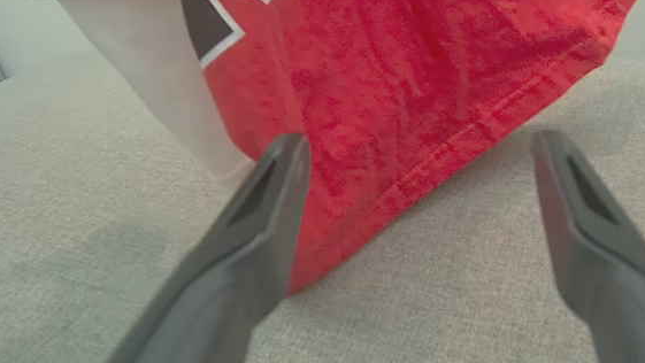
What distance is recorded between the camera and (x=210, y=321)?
0.074 m

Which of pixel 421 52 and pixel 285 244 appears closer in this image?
pixel 285 244

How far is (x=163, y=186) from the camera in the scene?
0.371m

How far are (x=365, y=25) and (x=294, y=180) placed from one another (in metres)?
0.165

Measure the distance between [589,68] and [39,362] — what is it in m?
0.297

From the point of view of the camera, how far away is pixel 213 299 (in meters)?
0.076

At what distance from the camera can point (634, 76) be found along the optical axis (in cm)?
35.9

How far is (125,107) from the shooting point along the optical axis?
0.491 meters

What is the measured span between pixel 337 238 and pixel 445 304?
2.16 inches

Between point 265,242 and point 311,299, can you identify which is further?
point 311,299

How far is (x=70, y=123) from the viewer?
0.489 metres

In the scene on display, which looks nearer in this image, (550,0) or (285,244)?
(285,244)

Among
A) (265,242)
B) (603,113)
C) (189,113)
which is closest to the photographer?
(265,242)

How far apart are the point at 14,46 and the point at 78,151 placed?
109.5 centimetres

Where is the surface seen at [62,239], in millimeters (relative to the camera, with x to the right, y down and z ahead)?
(-148, 32, 355)

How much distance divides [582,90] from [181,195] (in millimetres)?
266

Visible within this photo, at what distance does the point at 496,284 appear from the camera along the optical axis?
243 mm

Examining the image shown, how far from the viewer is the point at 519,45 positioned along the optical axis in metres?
0.256

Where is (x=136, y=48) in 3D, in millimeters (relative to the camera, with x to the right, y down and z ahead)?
(-67, -48, 211)

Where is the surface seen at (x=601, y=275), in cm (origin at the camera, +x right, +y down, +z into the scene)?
(3.8, 1.3, 7.6)

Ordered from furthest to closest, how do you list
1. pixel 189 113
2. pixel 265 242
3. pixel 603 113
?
pixel 603 113
pixel 189 113
pixel 265 242

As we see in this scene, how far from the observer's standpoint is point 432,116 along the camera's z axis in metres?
0.265

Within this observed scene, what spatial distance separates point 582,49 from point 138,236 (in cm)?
25.7
